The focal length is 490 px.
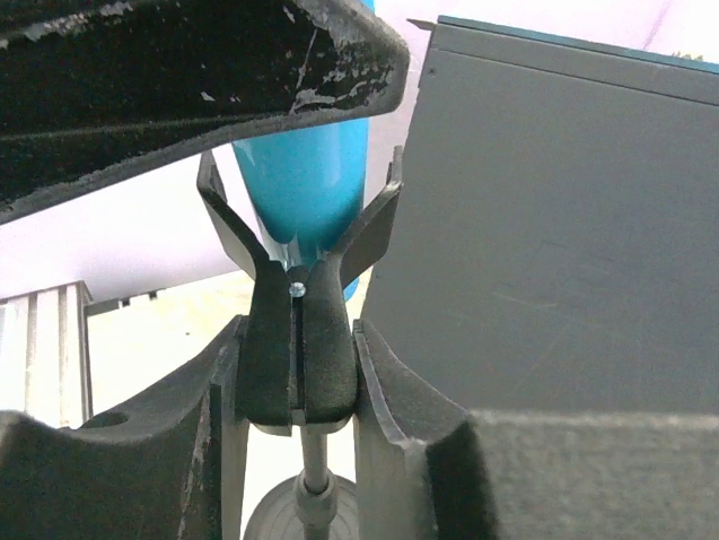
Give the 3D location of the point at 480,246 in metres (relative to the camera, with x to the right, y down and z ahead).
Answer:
(0.085, -0.017, 0.357)

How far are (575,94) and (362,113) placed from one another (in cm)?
28.1

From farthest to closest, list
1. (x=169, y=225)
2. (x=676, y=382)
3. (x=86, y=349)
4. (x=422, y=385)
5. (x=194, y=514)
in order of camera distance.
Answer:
(x=169, y=225), (x=86, y=349), (x=676, y=382), (x=422, y=385), (x=194, y=514)

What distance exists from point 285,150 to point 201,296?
45.0 centimetres

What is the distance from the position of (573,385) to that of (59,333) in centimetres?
46.8

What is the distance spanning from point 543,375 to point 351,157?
1.028ft

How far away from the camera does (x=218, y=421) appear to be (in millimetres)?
78

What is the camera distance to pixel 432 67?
329mm

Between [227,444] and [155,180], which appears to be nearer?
[227,444]

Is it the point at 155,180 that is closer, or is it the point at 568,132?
the point at 568,132

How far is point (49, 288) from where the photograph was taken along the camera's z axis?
506 mm

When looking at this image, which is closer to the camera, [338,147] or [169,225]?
[338,147]

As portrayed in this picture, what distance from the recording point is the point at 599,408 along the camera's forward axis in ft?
1.205

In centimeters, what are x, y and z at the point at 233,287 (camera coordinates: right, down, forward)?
(-14.1, 1.9, 53.4)

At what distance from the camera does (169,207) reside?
497 millimetres

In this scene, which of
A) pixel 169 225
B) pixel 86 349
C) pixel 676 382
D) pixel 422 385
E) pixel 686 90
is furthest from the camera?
pixel 169 225

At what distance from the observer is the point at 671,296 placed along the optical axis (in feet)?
1.081

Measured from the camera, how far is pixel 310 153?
104 millimetres

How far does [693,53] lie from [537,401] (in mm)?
481

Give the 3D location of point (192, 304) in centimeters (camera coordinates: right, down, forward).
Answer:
(-17.9, 3.7, 51.3)

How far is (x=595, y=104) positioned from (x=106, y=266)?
47.9 cm

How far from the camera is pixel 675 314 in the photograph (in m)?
0.332

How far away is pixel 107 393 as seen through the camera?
43.2 centimetres
